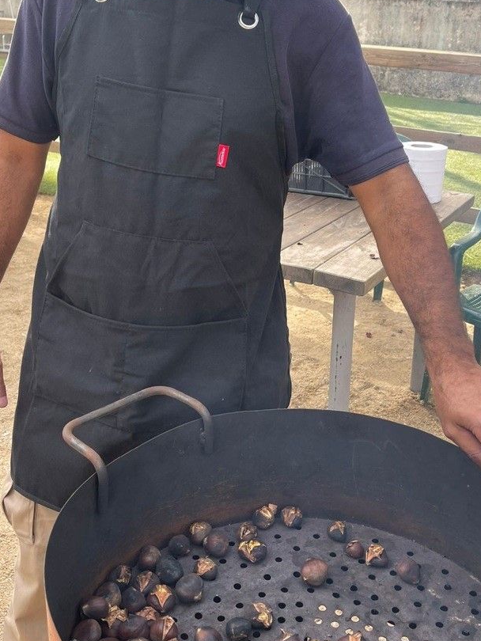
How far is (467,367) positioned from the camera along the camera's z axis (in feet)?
4.83

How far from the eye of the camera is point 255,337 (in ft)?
5.64

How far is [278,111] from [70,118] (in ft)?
1.35

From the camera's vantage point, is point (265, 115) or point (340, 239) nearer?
point (265, 115)

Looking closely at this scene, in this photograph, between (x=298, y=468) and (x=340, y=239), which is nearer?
(x=298, y=468)

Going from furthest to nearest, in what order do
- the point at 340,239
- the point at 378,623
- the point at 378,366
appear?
the point at 378,366
the point at 340,239
the point at 378,623

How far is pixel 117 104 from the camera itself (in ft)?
5.01

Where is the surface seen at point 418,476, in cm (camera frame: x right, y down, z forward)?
(35, 30, 158)

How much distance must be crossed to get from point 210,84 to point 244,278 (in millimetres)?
393

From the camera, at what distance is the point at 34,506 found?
187 cm

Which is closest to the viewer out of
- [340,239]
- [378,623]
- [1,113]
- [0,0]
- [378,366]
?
[378,623]

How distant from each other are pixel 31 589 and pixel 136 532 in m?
0.53

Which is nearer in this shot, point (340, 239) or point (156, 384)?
point (156, 384)

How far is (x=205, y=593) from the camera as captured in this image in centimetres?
146

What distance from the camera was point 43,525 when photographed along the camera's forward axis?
1876 millimetres

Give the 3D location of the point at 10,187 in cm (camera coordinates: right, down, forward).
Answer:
(-51, -30, 182)

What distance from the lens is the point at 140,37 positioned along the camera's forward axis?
1.51 meters

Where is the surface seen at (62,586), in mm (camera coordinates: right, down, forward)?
(-283, 424, 1324)

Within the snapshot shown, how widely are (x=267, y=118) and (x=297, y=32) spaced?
186mm

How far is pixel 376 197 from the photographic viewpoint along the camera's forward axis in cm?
166

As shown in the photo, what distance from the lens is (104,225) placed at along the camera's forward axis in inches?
62.8

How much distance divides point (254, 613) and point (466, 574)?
0.42 m

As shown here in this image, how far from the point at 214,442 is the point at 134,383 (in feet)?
0.67
